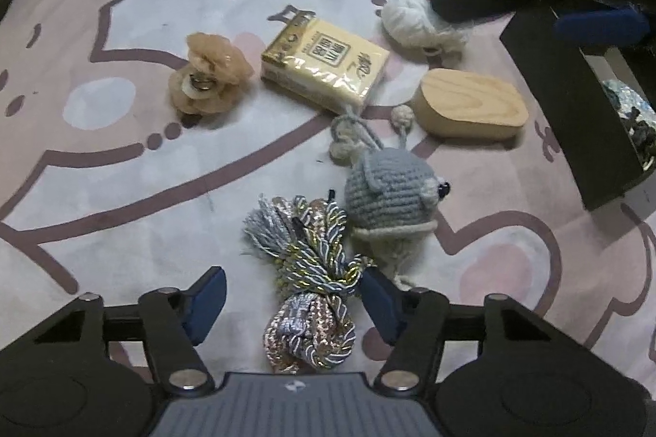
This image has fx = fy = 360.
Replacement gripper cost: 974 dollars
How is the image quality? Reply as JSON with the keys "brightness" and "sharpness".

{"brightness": "somewhat dim", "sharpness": "slightly soft"}

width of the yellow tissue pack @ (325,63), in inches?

2.7

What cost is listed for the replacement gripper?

The replacement gripper is listed at 974 dollars.

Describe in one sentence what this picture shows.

A black gripper reaches toward a knotted bundle of shiny cord on a cartoon-patterned cloth, with several small objects and a dark box lying around it.

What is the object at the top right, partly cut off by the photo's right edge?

A black open box

